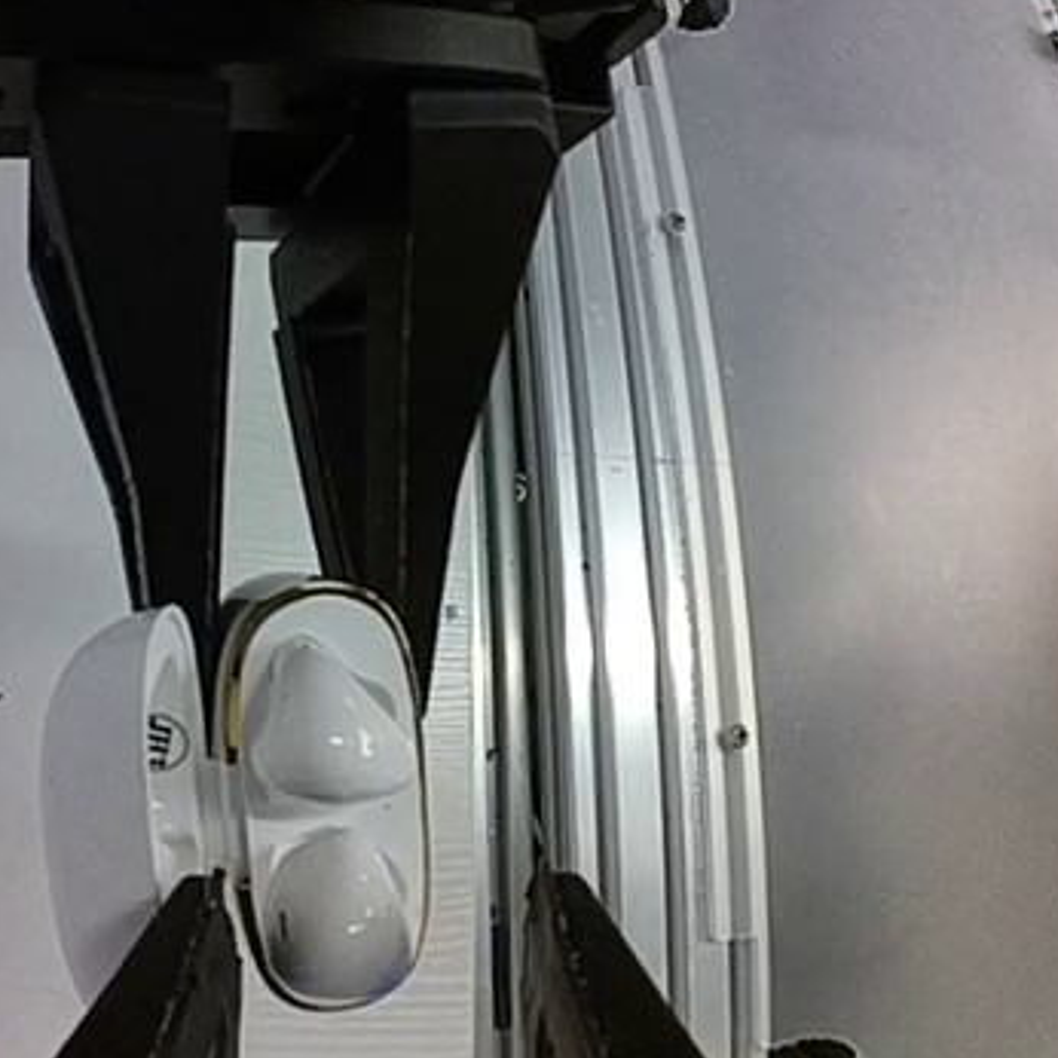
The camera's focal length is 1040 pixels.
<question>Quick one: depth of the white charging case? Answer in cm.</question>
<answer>10.2 cm</answer>
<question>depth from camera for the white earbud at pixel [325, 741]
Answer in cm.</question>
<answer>10.2 cm</answer>
